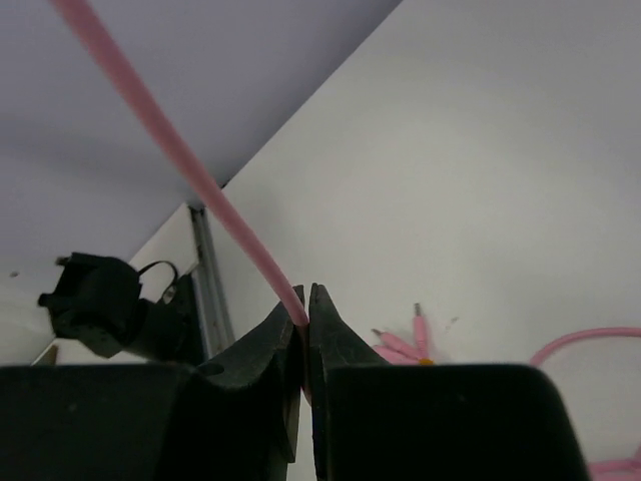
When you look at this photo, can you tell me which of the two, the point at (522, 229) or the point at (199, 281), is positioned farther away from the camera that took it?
The point at (199, 281).
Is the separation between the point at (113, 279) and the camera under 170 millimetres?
No.
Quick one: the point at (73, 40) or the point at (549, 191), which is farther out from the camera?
The point at (73, 40).
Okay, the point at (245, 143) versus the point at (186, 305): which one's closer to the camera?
The point at (186, 305).
